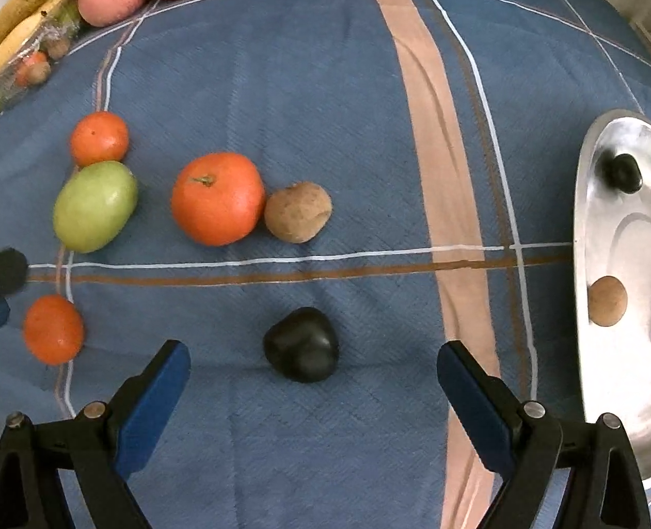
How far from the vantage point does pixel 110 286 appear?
13.6 cm

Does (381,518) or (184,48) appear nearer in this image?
(381,518)

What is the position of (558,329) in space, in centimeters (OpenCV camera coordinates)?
(11.6, 3.3, 12.5)

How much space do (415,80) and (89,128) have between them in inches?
7.17

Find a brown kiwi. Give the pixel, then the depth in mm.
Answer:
[297,211], 120 mm

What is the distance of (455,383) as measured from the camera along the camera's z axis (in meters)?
0.10

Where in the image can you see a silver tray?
(632, 365)

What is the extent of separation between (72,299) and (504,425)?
0.20 metres

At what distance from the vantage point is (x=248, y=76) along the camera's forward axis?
154 millimetres

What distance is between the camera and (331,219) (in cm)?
13.8

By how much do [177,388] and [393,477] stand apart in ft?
0.32

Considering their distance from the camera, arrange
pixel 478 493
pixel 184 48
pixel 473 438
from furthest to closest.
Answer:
pixel 184 48
pixel 478 493
pixel 473 438

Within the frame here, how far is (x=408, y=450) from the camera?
0.386 feet

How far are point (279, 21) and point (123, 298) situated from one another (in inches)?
7.57

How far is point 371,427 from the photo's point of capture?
120 millimetres

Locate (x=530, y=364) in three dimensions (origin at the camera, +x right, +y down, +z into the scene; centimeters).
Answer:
(9.7, 4.8, 12.2)

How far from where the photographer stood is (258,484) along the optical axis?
11.6 cm

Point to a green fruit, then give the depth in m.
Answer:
(94,206), 0.114 m

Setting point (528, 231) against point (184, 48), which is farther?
point (184, 48)

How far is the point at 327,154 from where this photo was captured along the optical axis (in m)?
0.14
